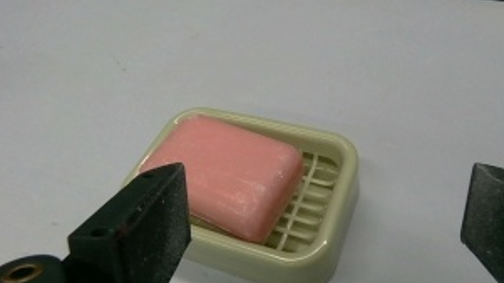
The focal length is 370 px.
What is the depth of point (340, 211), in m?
0.180
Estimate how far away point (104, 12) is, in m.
0.384
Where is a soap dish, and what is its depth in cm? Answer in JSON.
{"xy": [292, 263], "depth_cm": 16.5}
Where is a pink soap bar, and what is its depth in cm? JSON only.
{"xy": [243, 166], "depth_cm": 18.3}
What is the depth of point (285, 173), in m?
0.183
